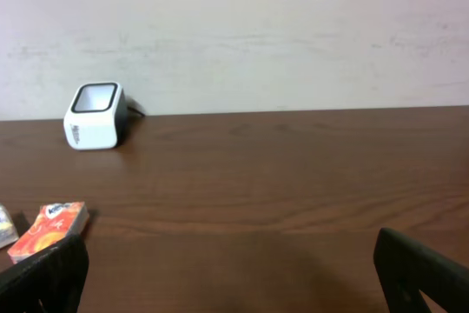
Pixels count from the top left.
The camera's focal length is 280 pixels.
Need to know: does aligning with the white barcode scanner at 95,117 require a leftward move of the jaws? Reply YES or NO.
YES

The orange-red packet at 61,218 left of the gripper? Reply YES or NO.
YES

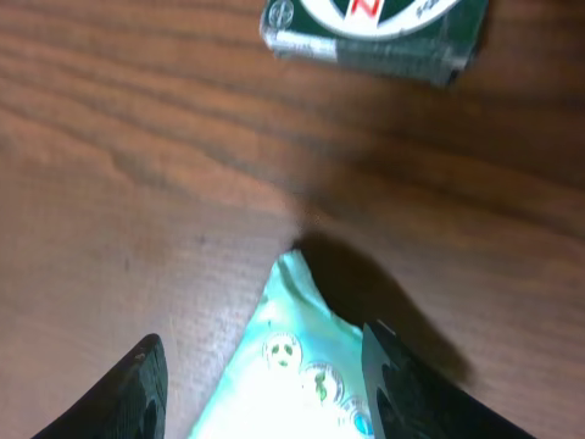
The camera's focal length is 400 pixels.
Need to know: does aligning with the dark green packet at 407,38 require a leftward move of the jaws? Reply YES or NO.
NO

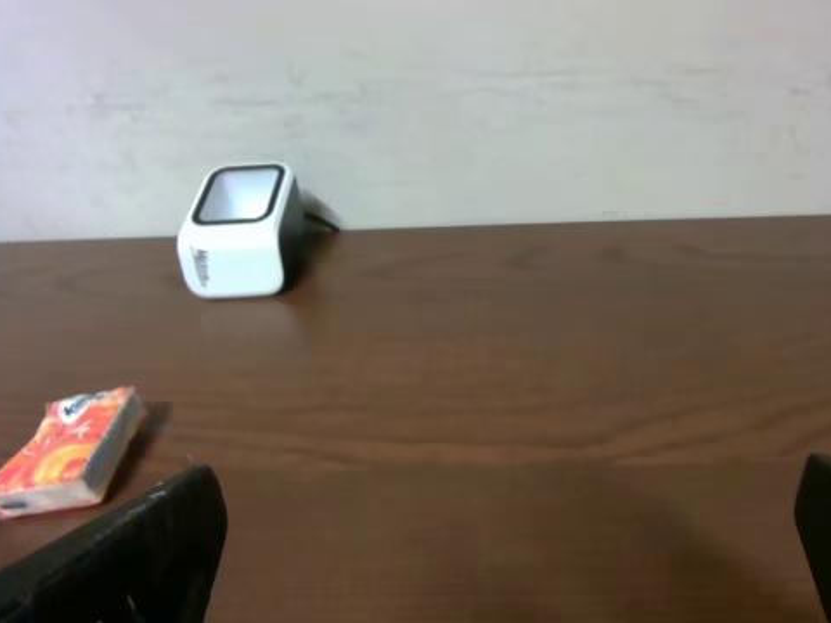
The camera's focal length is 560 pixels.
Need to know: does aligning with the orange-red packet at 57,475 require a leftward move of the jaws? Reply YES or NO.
YES

